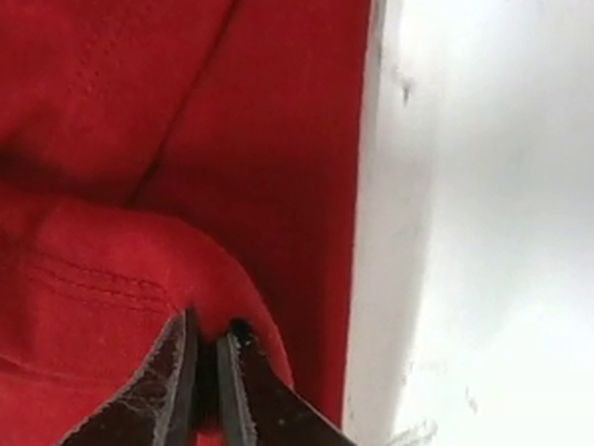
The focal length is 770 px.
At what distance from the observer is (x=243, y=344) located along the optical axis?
0.416 feet

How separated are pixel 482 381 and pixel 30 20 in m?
0.138

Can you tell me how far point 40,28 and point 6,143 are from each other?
0.107ft

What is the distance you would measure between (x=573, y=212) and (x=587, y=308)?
2.3 centimetres

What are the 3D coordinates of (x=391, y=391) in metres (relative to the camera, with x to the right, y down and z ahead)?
(0.024, 0.043, 0.198)

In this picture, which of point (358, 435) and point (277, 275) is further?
point (358, 435)

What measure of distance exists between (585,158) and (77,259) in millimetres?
118

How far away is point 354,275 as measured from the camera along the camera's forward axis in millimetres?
189

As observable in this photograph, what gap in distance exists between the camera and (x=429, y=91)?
0.549 feet

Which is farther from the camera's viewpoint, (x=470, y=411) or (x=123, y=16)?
(x=470, y=411)

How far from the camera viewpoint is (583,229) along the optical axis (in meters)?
0.168

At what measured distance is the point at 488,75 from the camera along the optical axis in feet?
0.532

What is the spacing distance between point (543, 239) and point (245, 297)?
6.6 centimetres

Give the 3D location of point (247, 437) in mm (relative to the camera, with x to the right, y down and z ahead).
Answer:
(-6, 25, 89)

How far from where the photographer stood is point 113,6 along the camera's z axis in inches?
6.75

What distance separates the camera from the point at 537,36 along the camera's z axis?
156mm

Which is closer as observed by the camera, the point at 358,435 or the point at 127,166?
the point at 127,166

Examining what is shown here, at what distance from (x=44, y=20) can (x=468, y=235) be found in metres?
0.110

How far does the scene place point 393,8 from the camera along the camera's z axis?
0.163 m

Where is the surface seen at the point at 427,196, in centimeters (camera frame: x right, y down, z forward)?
(2.9, -0.6, 17.6)

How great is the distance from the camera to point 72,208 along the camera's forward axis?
18.9 centimetres
